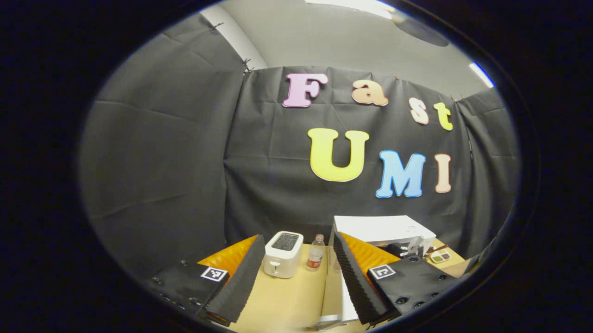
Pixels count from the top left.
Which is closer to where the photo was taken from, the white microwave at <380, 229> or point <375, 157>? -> white microwave at <380, 229>
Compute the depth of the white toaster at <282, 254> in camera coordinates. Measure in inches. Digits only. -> 18.1
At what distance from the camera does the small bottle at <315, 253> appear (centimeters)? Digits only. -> 52.1
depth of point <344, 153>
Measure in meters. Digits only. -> 0.807
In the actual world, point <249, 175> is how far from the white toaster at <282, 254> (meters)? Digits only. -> 0.539
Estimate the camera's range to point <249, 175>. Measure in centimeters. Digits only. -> 83.6
